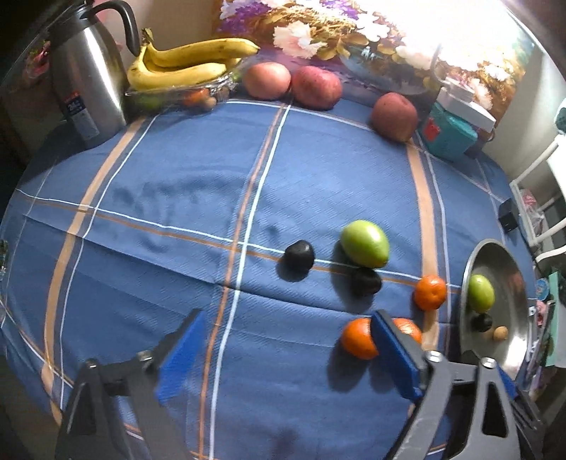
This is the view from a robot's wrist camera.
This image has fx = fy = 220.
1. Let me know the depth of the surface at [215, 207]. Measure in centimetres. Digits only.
21
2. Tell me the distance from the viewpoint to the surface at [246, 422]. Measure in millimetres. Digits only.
139
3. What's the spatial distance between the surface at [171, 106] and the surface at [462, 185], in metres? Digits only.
0.50
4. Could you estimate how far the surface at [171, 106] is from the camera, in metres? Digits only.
0.25
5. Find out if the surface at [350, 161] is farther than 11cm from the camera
yep
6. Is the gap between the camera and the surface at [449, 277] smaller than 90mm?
nope
